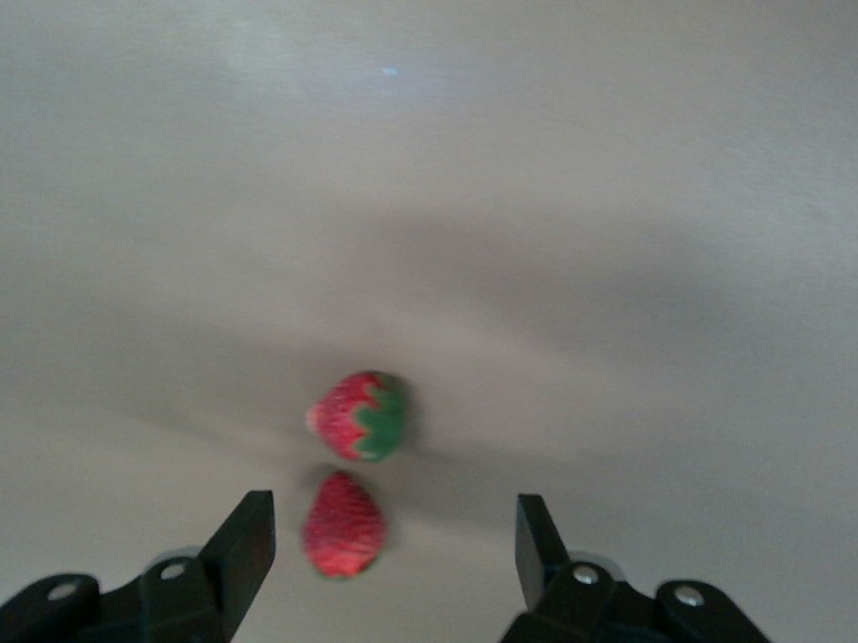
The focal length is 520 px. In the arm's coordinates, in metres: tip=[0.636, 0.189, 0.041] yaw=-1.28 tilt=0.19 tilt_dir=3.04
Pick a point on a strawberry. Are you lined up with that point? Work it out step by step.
Strawberry: at (343, 532)
Going straight down, the gripper lands at: (411, 443)
Offset right in the image: about -0.024 m
Offset up in the image: about -0.026 m
Image right, in the arm's axes = (cos(yaw), sin(yaw)) = (cos(-1.28), sin(-1.28)) = (0.287, -0.958)
Image up, in the arm's axes = (-sin(yaw), cos(yaw)) = (0.958, 0.287)
Move = offset right * image right + offset up * image up = -0.024 * (0.287, -0.958) + (-0.026) * (0.958, 0.287) = (-0.032, 0.016) m
New position = tip + move = (0.636, 0.189) + (-0.032, 0.016) = (0.604, 0.205) m
Length of the move = sqrt((-0.032)^2 + 0.016^2) = 0.036 m
Lined up (within 0.02 m)? 0.036 >= 0.02, so no
